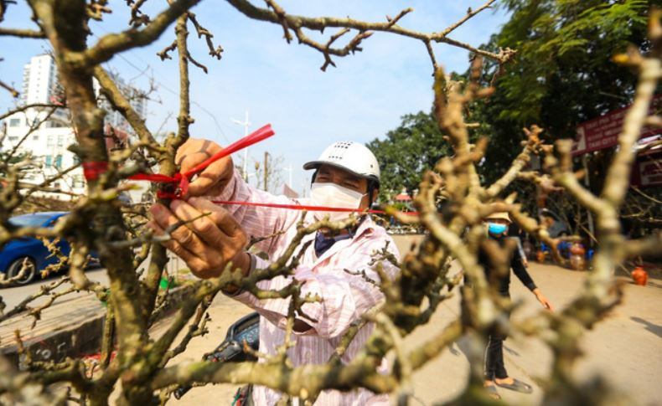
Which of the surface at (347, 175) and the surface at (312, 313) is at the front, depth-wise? The surface at (312, 313) is closer.
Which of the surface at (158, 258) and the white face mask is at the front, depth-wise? Should be the surface at (158, 258).
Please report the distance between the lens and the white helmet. About 1.38 m.
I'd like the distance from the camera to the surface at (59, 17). Depth: 0.47 m.
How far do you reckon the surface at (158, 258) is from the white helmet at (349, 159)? They're about 0.83 m apart.
